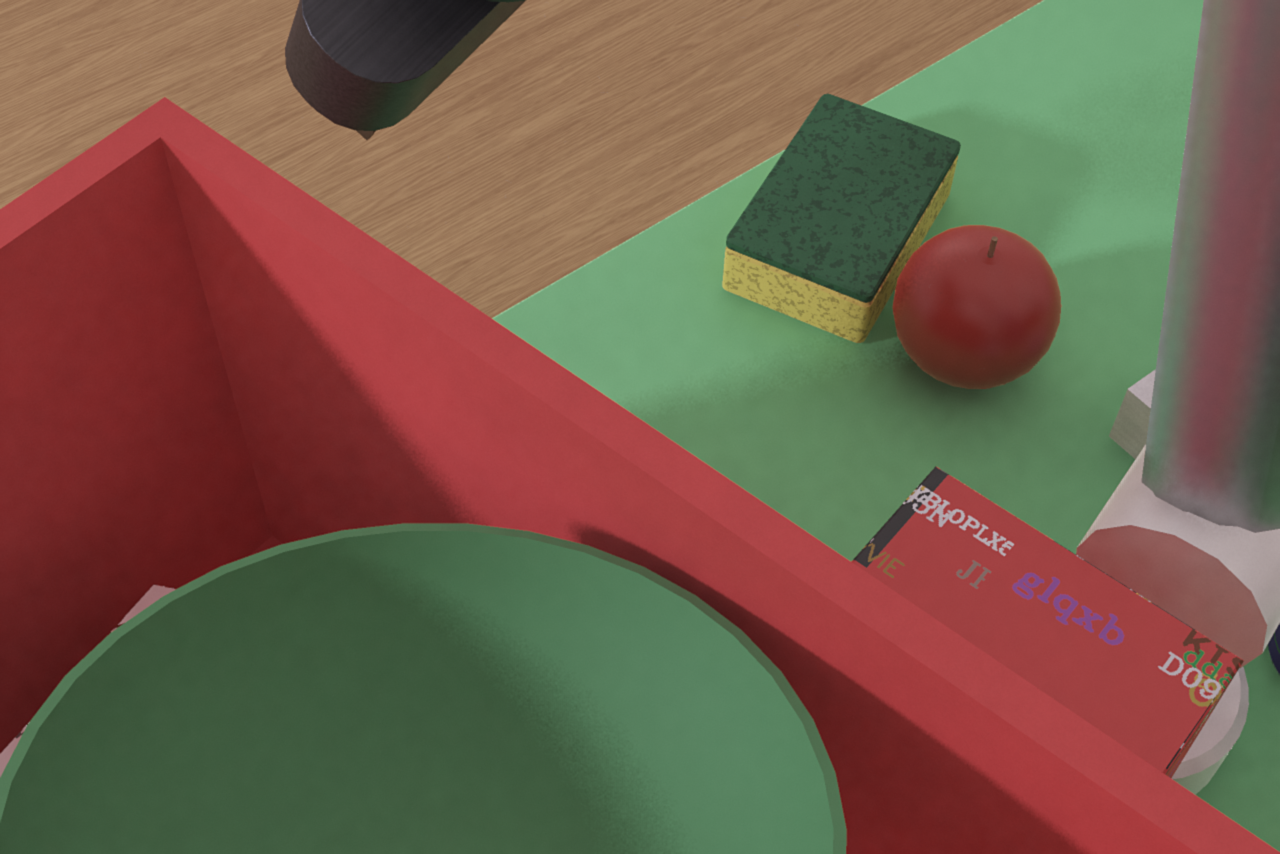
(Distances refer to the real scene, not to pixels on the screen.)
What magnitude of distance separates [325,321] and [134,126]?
81 millimetres

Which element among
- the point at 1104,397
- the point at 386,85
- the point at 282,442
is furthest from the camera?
the point at 1104,397

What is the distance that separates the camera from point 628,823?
0.449 m

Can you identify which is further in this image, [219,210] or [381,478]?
[381,478]

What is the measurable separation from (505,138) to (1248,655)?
49.86 inches

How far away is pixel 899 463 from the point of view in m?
0.717

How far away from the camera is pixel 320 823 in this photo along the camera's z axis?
17.64 inches

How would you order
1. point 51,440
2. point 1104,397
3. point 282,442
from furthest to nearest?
point 1104,397 > point 282,442 > point 51,440

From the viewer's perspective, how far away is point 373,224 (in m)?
1.627

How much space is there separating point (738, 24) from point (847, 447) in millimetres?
1164

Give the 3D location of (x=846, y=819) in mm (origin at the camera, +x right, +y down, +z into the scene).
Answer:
(59, 113, 497)

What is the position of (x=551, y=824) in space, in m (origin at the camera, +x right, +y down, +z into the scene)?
(-0.023, 0.104, 0.452)

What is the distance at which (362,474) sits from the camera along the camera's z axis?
578mm

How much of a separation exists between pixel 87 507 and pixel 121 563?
40 millimetres

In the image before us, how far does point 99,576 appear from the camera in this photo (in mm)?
608

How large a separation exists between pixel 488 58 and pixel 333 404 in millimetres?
1266

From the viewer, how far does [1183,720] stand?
447mm

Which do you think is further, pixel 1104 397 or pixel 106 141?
pixel 1104 397

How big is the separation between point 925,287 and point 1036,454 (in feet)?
0.281

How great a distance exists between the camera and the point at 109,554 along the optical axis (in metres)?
0.606

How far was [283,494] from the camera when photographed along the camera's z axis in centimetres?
64.6

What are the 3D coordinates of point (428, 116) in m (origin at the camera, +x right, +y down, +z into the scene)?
(-0.209, -0.307, 1.714)

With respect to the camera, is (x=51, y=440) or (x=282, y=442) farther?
(x=282, y=442)
